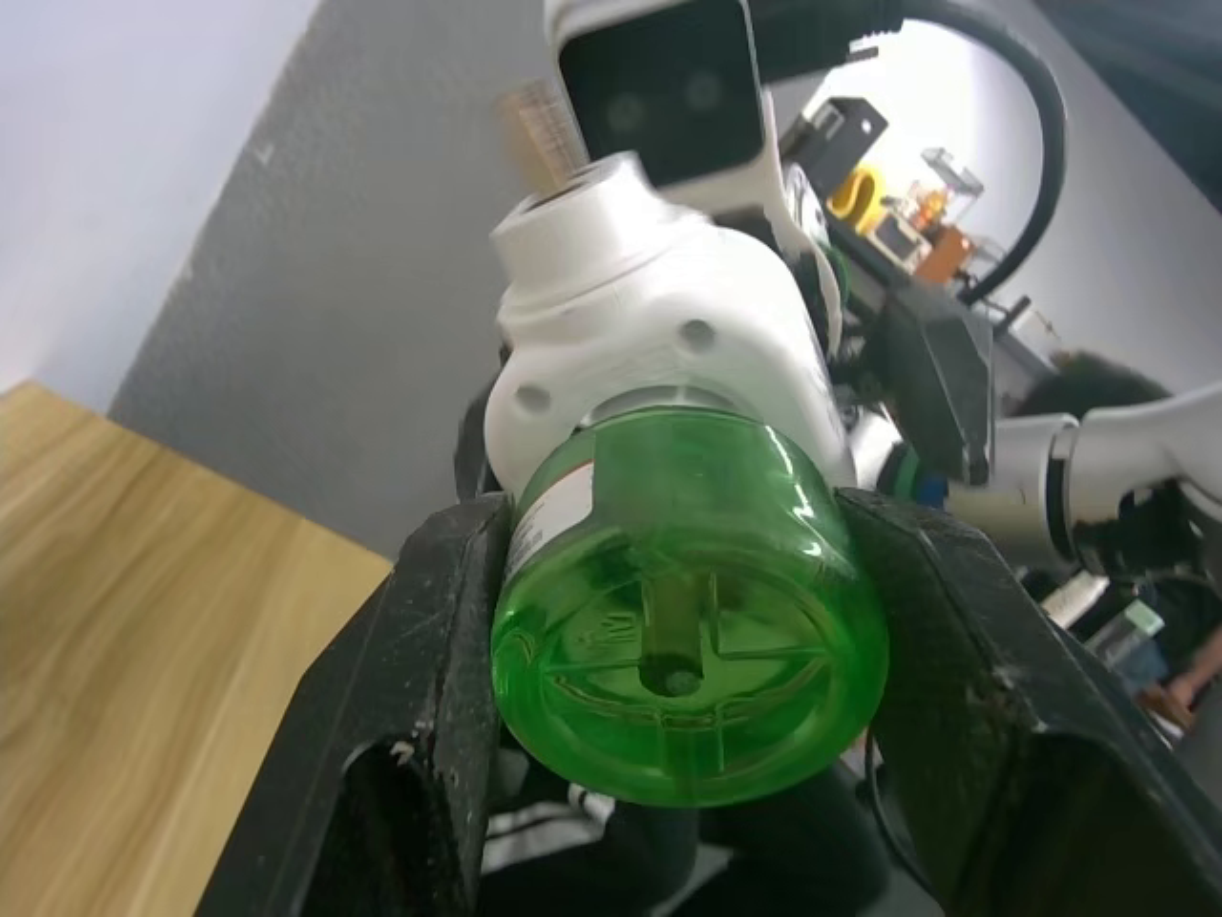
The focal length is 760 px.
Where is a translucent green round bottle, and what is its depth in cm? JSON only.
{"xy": [690, 635], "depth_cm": 7.9}
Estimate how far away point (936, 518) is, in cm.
8.1
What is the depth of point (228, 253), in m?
0.674
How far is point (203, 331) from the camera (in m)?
0.703
